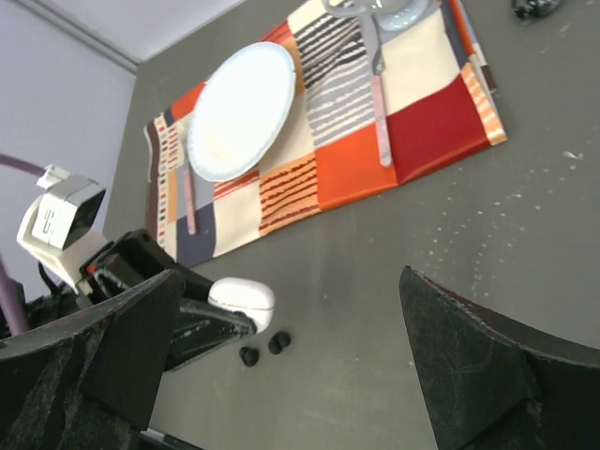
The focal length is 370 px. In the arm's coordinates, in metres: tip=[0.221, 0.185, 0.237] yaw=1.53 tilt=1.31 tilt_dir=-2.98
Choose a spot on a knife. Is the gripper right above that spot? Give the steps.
Knife: at (367, 19)
Where the gripper would land: (447, 326)
Offset right in the picture ≈ -0.036 m
Offset up in the picture ≈ 0.373 m
Picture right, in the arm's axes = (cos(yaw), sin(yaw)) = (cos(1.53), sin(1.53)) = (0.041, 0.999)
Picture up, in the arm's axes = (-sin(yaw), cos(yaw)) = (-0.999, 0.041)
Move = offset right × picture right + offset up × picture up = -0.036 × (0.041, 0.999) + 0.373 × (-0.999, 0.041) = (-0.374, -0.021) m
Goal = tip + move = (0.221, 0.185) + (-0.374, -0.021) = (-0.153, 0.164) m
Distance to move = √((-0.374)² + (-0.021)²) = 0.375 m
Lined up (within 0.02 m)? 0.375 ≥ 0.02, so no
